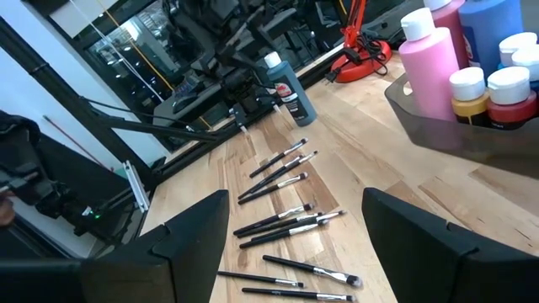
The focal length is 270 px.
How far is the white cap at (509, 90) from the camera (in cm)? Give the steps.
Actual size ≈ 3.2 cm
Edge pixels: (508, 67), (510, 104)
Size in the image = √((510 - 508)² + (104 - 67)²) = 37 px
Distance from the camera = focal length · actual size / size in the image = 270 · 3.2 / 37 = 23.4 cm
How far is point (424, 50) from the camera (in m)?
0.269
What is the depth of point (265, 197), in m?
0.466
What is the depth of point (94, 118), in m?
0.677
